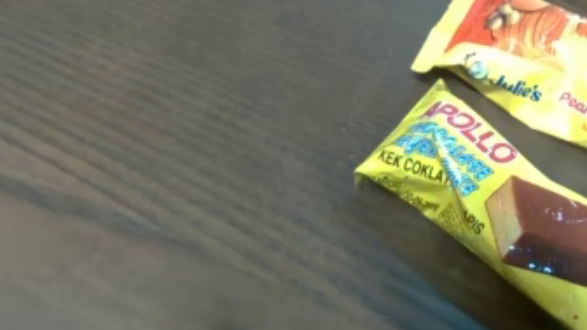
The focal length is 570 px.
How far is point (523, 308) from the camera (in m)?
0.196
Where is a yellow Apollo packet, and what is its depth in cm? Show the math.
Location: (565, 250)
Edge pixels: (498, 269), (560, 187)
Apparent span = sqrt((560 - 498)**2 + (269 - 187)**2) = 103 px
Actual span ~ 3.4 cm
Depth = focal length * actual span / apparent span = 570 * 3.4 / 103 = 18.8 cm
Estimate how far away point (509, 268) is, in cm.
18.5
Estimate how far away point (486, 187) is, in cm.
18.8
